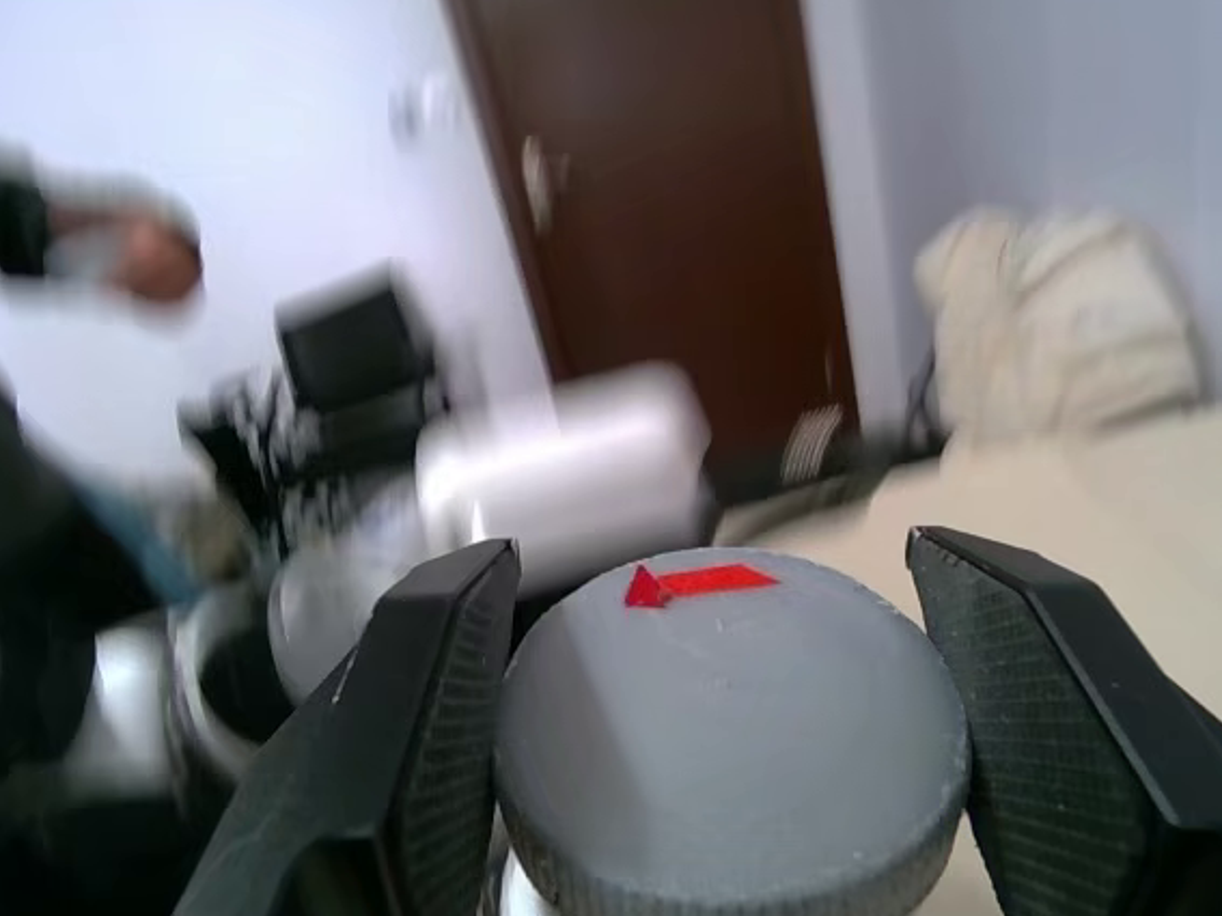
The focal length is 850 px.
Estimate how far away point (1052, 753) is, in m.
0.07
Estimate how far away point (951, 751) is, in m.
0.08
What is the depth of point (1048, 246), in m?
1.08
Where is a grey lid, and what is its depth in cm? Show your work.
Pixel: (733, 768)
Endpoints: (498, 761), (968, 761)
Size in pixels = 968 - 498 = 470 px
Actual size ~ 4.3 cm
Depth = focal length * actual size / size in pixels = 850 * 4.3 / 470 = 7.8 cm
